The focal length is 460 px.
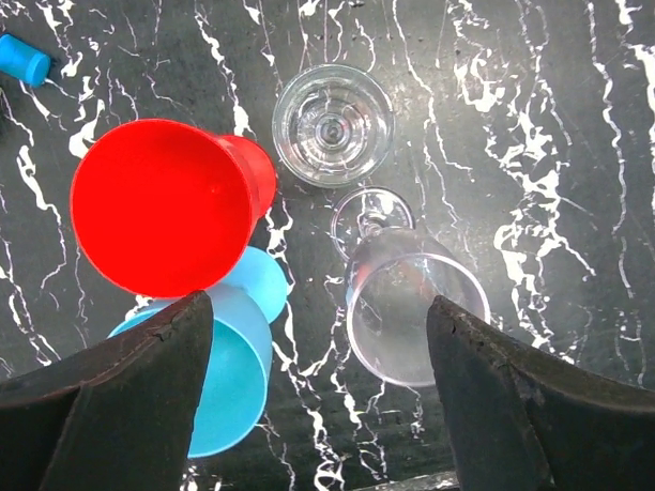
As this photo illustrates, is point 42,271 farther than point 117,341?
Yes

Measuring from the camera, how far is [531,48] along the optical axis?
1.149ft

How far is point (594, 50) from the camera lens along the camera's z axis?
0.35m

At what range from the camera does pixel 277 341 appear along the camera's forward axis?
15.70 inches

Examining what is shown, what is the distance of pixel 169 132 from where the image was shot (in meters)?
0.22

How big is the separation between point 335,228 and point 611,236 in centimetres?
22.7

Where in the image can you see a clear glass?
(412, 305)

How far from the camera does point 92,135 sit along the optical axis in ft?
1.20

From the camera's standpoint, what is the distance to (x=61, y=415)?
64mm

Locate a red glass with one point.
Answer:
(161,204)

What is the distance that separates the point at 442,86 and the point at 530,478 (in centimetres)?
32.8

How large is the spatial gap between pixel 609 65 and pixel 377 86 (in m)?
0.22

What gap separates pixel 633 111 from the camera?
1.176 ft

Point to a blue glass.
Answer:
(239, 356)

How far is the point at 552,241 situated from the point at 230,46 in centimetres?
30.0

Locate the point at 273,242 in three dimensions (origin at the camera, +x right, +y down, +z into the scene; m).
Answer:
(-0.045, -0.003, 0.382)

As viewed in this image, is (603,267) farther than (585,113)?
Yes

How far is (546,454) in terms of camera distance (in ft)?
0.23

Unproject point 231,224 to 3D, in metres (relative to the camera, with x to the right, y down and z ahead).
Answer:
(-0.061, -0.014, 0.296)

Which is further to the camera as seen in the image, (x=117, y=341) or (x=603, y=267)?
(x=603, y=267)
